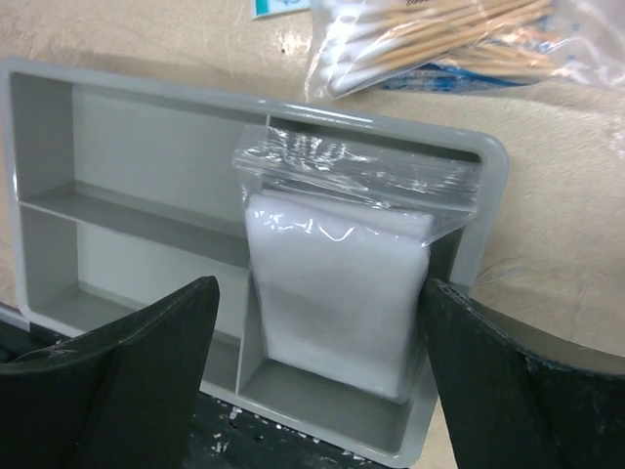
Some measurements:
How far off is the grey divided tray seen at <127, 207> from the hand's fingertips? About 13.8 cm
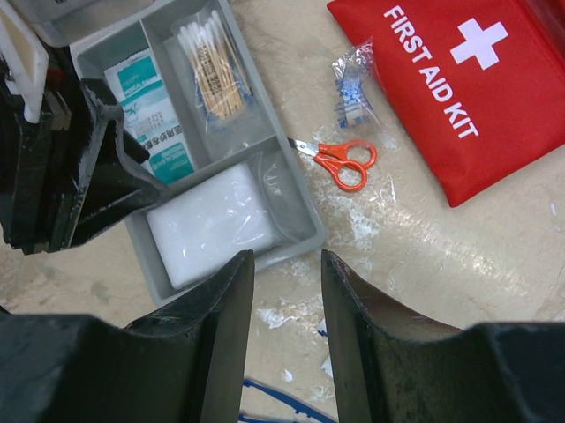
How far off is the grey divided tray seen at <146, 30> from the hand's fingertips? About 24.8 cm
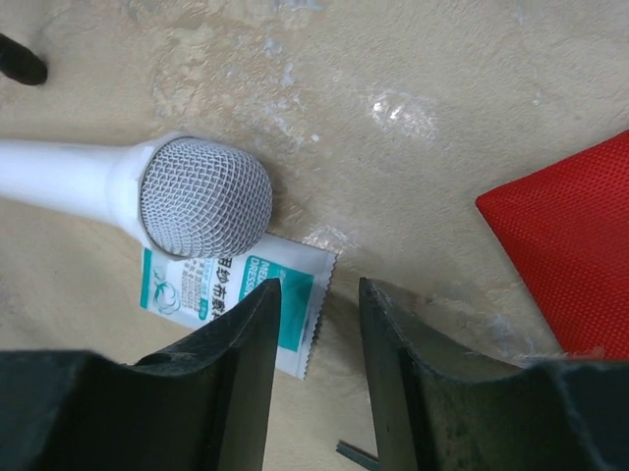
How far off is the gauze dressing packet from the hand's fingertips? About 6.9 cm
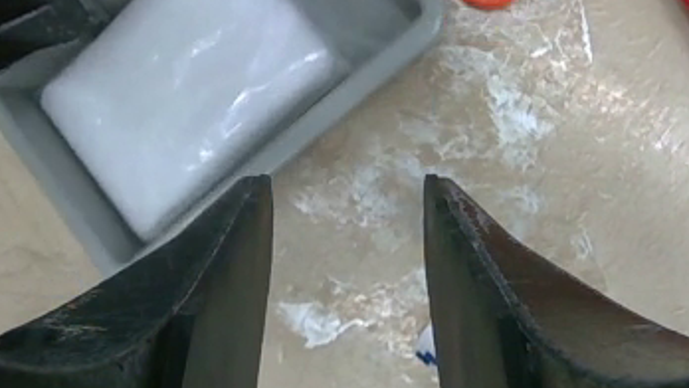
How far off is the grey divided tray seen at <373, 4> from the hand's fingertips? About 14.0 cm
